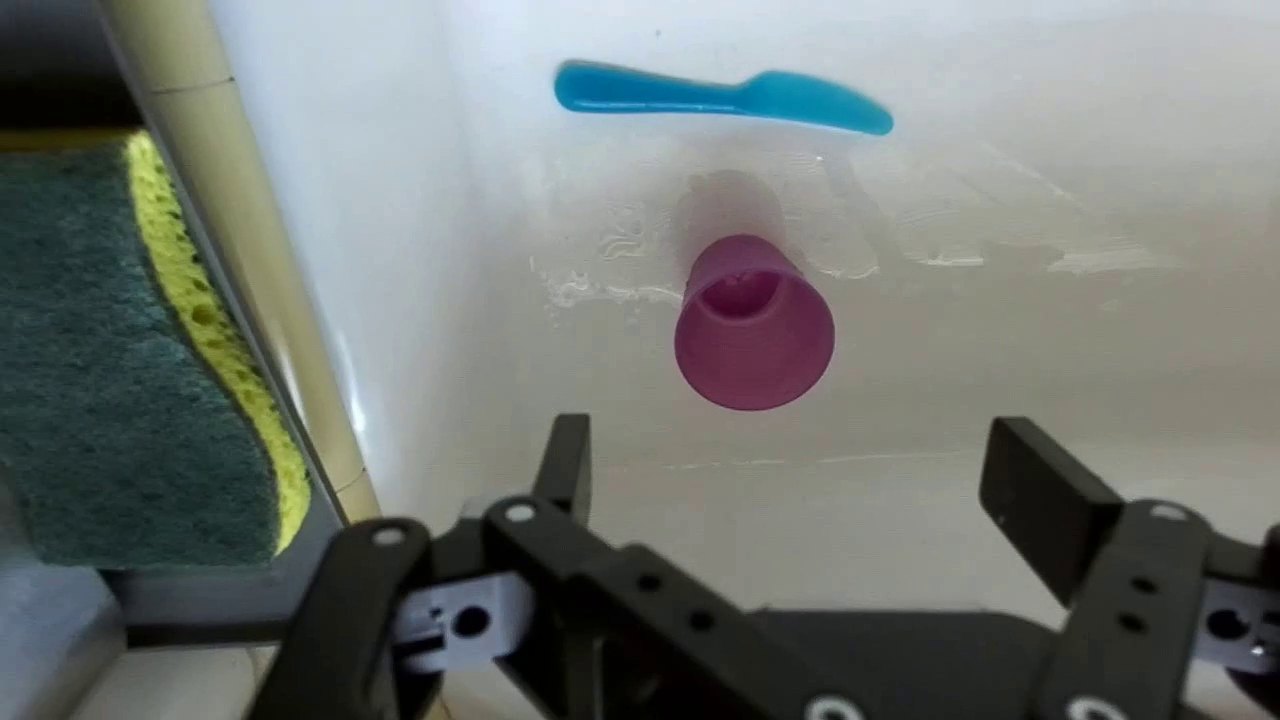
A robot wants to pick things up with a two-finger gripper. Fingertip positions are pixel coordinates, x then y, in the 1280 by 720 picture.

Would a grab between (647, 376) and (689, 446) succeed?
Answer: No

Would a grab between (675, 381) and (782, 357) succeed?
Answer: No

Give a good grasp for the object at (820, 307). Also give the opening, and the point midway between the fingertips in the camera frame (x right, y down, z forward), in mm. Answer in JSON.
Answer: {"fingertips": [[665, 347], [837, 304]], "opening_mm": 90, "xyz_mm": [54, -19, 379]}

